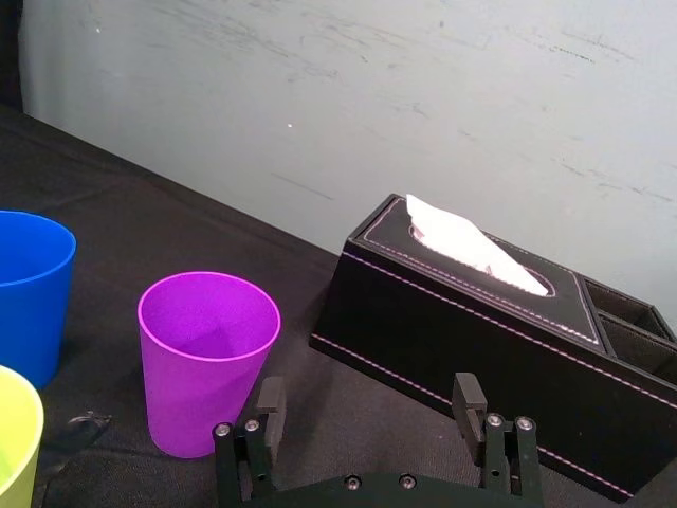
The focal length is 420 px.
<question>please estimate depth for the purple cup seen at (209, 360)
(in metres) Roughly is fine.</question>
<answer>Approx. 0.17 metres</answer>
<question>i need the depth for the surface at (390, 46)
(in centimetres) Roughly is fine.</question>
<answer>Approx. 58 centimetres</answer>
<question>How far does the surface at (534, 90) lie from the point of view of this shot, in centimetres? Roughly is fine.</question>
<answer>Approx. 55 centimetres</answer>
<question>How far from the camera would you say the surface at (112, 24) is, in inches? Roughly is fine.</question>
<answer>Approx. 28 inches</answer>
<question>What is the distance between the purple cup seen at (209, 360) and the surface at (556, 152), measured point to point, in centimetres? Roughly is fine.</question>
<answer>Approx. 56 centimetres</answer>
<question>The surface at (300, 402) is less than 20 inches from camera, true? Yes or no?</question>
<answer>Yes</answer>
